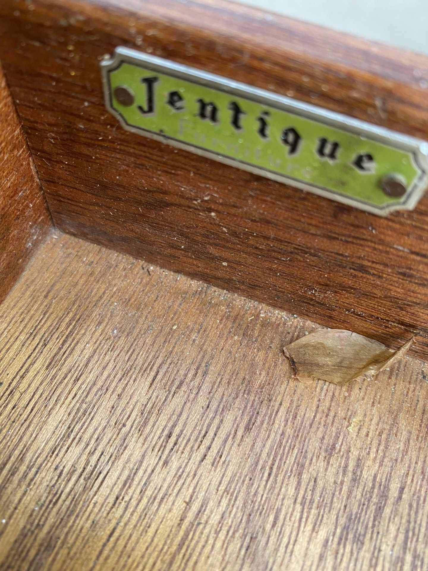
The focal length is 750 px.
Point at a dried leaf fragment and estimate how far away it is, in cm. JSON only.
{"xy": [339, 356], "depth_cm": 9.5}
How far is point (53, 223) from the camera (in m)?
0.104
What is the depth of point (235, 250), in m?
0.093
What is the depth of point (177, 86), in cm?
7.6
